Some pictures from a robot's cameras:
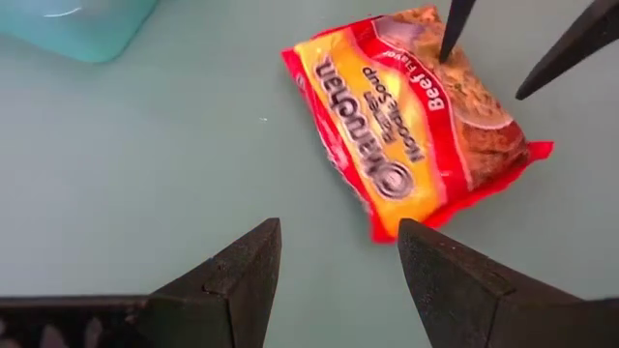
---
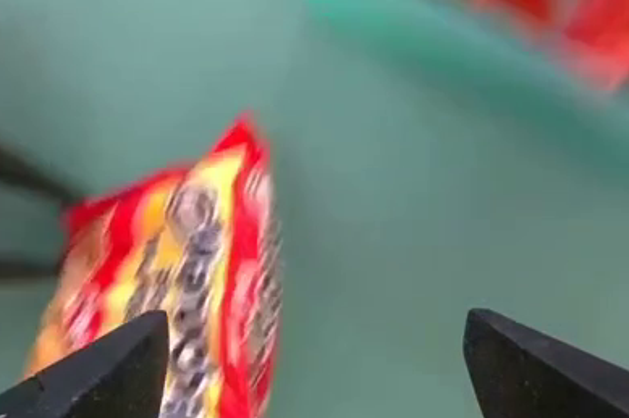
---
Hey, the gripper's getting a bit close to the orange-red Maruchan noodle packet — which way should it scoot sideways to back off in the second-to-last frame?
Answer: left
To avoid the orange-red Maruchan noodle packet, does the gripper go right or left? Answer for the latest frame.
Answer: right
